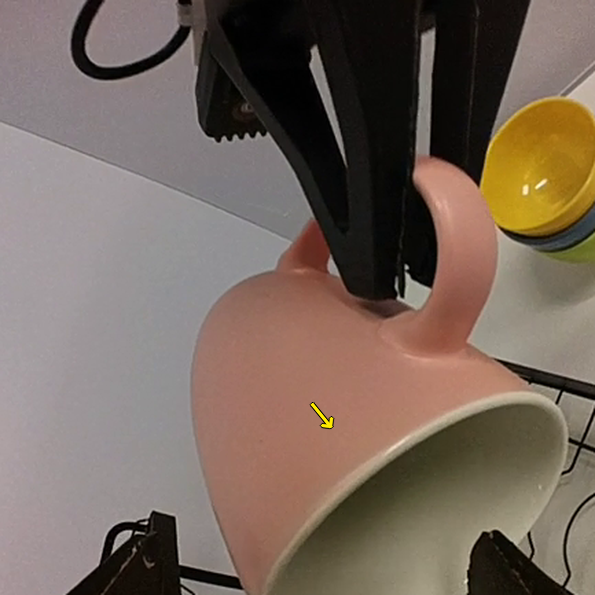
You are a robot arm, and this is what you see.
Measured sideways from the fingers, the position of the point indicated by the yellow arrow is 0.1 inches to the right.
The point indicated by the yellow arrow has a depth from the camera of 2.9 inches.
